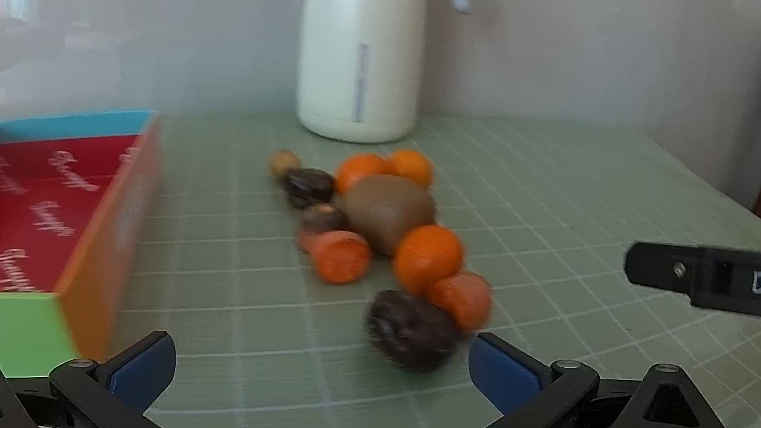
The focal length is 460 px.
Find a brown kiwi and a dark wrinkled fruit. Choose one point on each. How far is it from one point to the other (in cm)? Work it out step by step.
Brown kiwi: pixel (387, 208), depth ≈ 26.4 cm
Dark wrinkled fruit: pixel (408, 335), depth ≈ 18.2 cm
Offset across the image ≈ 5.6 cm
Depth offset = 26.4 - 18.2 = 8.2 cm
Distance = √(offset across the image² + depth offset²) = √(5.6² + 8.2²) = 9.9 cm
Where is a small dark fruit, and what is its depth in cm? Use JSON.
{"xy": [323, 220], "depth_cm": 26.9}
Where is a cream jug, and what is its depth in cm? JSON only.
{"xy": [363, 19], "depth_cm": 38.9}
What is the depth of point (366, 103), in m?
0.423
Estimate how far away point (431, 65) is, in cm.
54.3
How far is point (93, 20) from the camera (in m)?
0.455
